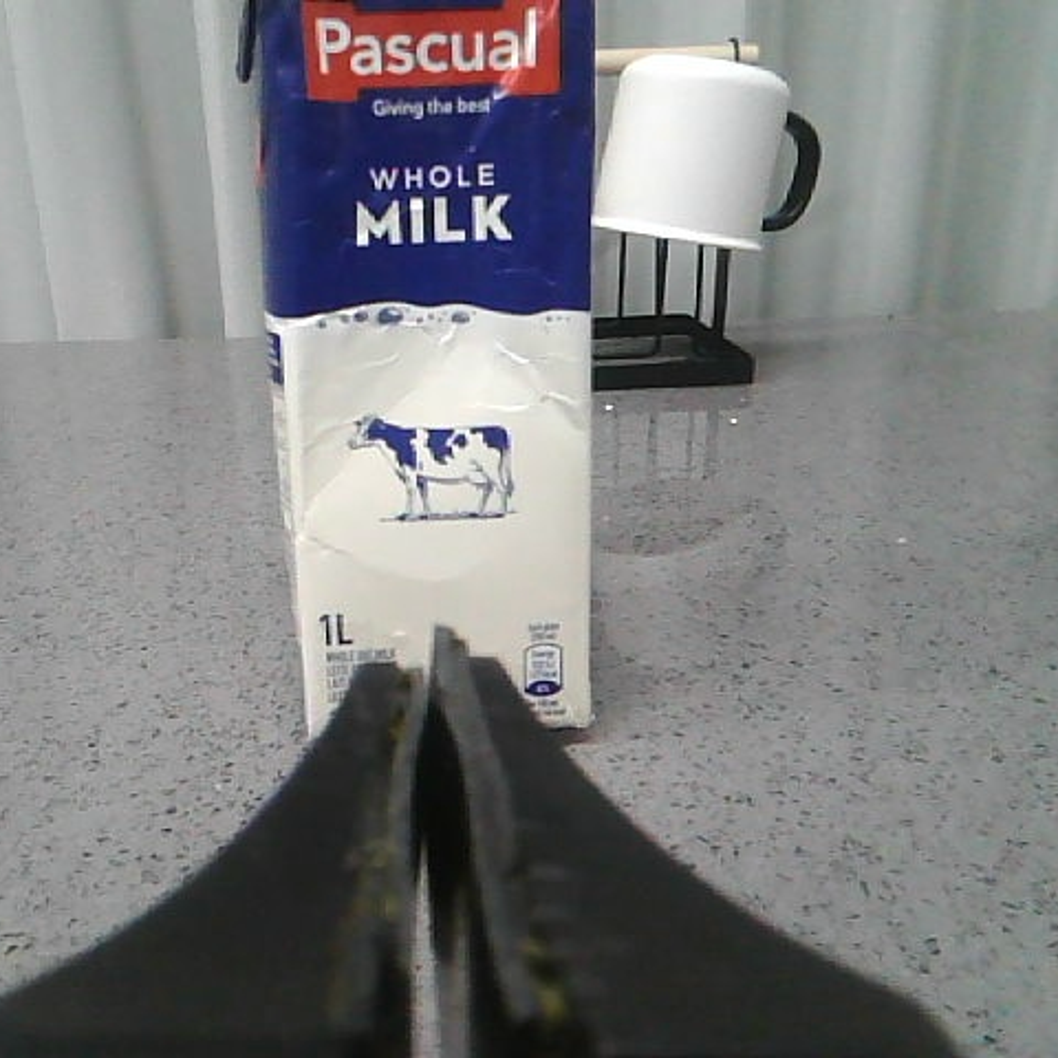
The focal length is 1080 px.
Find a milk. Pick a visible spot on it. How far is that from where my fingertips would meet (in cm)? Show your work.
Where the fingertips would meet: pixel (420, 793), depth ≈ 11.6 cm
Milk: pixel (430, 126), depth ≈ 23.8 cm
Forward = object depth - fingertip depth = 23.8 - 11.6 = 12.2 cm
Right of the fingertips ≈ 0.2 cm
Down from the fingertips ≈ -11.1 cm
Distance = √(forward² + right² + down²) = √(12.2² + 0.2² + (-11.1)²) = 16.5 cm
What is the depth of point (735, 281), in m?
0.752
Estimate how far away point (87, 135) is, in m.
0.719
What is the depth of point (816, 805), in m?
0.262
